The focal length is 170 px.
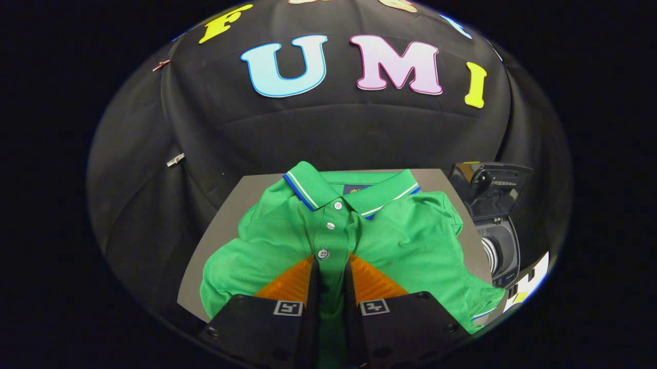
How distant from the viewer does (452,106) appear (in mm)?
526

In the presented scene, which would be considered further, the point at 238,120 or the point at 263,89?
the point at 238,120

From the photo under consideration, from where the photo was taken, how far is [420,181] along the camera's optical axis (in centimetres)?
24.4

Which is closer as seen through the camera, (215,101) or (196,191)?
(215,101)

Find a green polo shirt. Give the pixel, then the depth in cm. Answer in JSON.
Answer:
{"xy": [400, 241], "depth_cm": 14.2}

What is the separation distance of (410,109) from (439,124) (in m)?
0.177

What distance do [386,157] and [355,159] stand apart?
0.147 m

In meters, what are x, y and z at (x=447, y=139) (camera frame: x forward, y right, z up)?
(0.651, 0.578, 0.278)

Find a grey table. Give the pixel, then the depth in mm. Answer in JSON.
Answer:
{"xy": [242, 200], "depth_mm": 265}

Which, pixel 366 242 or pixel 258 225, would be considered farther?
pixel 258 225

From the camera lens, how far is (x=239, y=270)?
11.7 centimetres

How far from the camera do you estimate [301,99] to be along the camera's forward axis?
53.3 cm

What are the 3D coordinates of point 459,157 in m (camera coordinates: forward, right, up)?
(0.724, 0.723, 0.194)

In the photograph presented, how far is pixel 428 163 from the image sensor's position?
2.473 ft

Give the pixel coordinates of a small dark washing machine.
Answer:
[501, 246]

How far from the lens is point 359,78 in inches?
18.81

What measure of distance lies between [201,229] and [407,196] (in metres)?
1.102

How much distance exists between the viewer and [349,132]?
0.644m

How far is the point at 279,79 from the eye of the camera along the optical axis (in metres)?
0.463

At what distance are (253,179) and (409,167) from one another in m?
0.721
